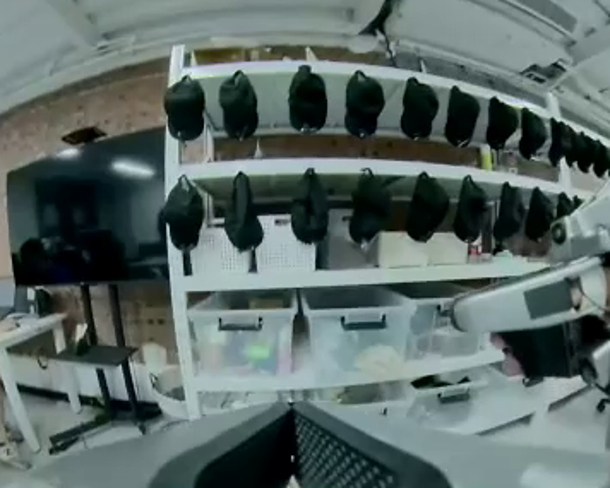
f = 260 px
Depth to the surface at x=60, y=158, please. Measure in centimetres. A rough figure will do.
About 100 centimetres.

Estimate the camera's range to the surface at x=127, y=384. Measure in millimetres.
It's roughly 1193 millimetres from the lens.

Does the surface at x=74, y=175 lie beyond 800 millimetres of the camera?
yep

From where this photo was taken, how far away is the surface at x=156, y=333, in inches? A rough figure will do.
Roughly 58 inches from the viewpoint.

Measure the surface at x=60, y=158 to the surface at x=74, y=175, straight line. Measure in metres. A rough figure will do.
Around 0.16 metres, point to point.

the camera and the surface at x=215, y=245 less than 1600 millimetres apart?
yep

